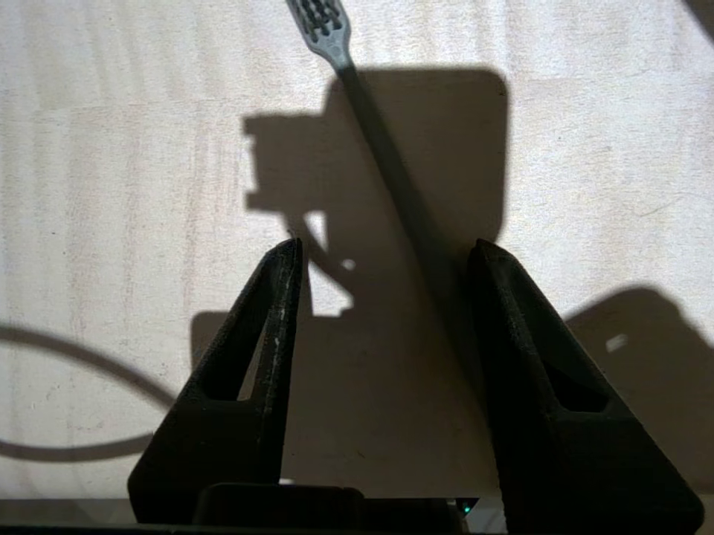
Input: how far point <700, 120> from point <178, 160>
In m, please. A rough figure will do.
Output: roughly 0.13m
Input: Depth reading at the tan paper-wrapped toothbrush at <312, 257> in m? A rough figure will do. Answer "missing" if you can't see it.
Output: missing
Input: Find the real distance, not the image one, between point <353, 26> and point <491, 198>. In m, please. A rough figure will do.
Output: It comes to 0.05m.
Input: Please verify whether the lens is less than 0.07m from the counter at <53, 186>. Answer "missing" if you can't see it.
Output: No.
